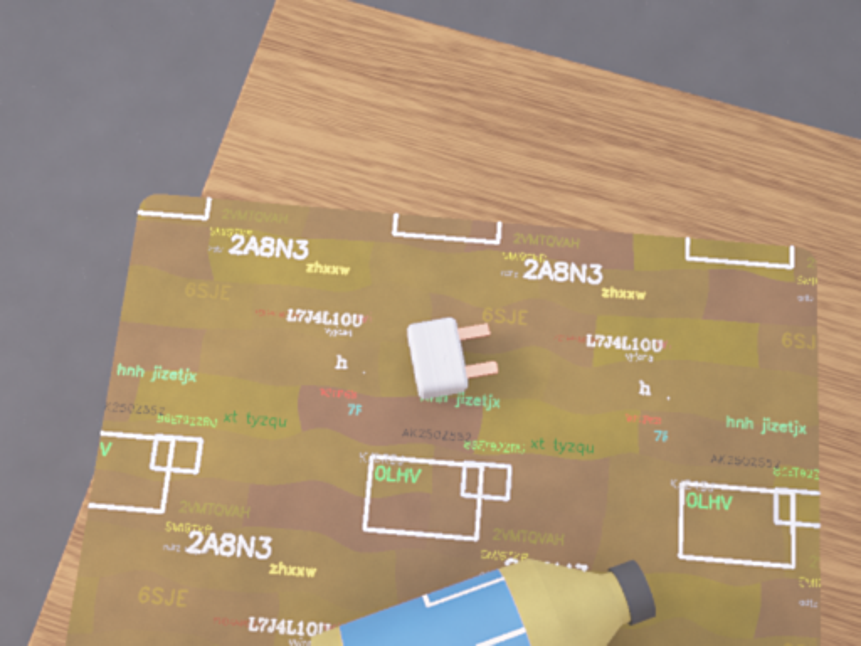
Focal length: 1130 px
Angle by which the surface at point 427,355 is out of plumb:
90°
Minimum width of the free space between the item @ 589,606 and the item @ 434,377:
9.9 cm
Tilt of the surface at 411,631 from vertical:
56°
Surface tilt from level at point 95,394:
0°
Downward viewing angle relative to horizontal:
74°
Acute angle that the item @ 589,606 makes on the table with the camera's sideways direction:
19°
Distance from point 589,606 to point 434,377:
14.6 cm
